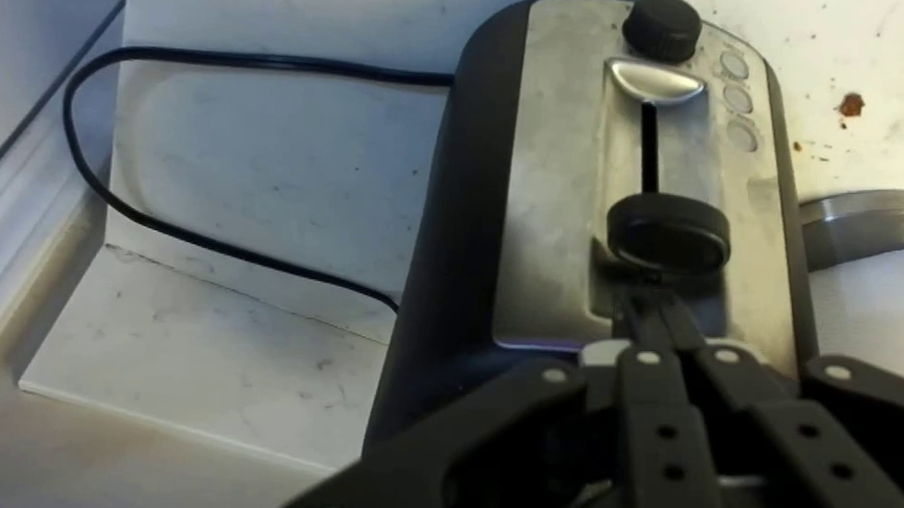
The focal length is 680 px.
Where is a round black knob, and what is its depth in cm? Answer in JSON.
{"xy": [663, 25], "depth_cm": 23.7}
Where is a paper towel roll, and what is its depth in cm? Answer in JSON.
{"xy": [893, 322], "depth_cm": 34.5}
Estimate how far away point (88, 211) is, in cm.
48.3
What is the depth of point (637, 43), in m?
0.24
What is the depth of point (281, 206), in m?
0.41
